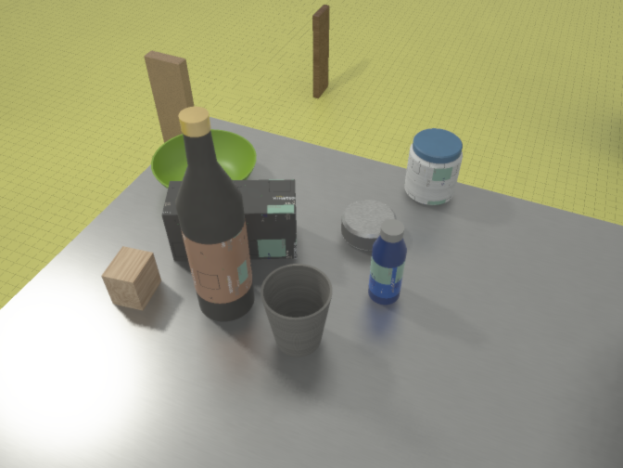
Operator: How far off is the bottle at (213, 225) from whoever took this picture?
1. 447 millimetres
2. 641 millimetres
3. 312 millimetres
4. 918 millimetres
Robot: 2
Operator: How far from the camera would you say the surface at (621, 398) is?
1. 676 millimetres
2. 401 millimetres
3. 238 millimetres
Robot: 1
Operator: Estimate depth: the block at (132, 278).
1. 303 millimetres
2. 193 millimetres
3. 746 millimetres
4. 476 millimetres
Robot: 3
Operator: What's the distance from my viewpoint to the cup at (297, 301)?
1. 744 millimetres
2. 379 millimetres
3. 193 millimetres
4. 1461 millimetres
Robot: 1
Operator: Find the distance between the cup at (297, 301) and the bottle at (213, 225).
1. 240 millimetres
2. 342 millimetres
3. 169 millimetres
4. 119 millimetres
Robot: 3
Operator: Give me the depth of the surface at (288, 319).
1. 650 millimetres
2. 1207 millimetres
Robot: 1
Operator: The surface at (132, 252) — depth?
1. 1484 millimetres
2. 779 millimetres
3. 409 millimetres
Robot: 2
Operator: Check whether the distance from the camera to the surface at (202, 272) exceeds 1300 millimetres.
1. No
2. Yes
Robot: 1
